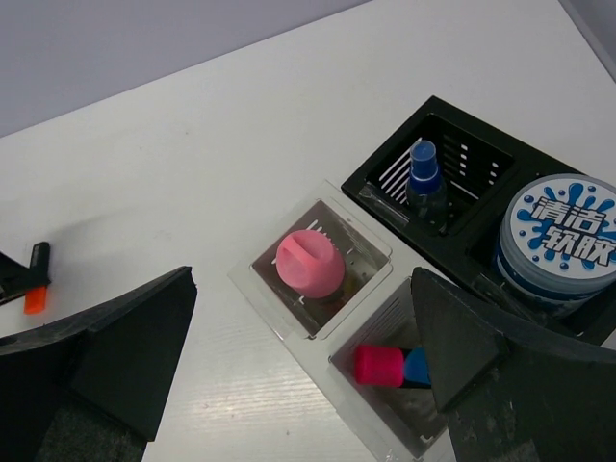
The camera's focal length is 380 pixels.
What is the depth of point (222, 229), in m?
0.47
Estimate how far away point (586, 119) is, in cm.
39.0
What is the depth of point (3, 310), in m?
0.52
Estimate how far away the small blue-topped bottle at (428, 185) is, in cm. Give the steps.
Real size ~ 2.8 cm
Edges: (407, 185), (445, 185)
Size in the image = 445 - 407 = 38 px
Depth = focal length * real size / size in the image = 380 * 2.8 / 38 = 28.0 cm
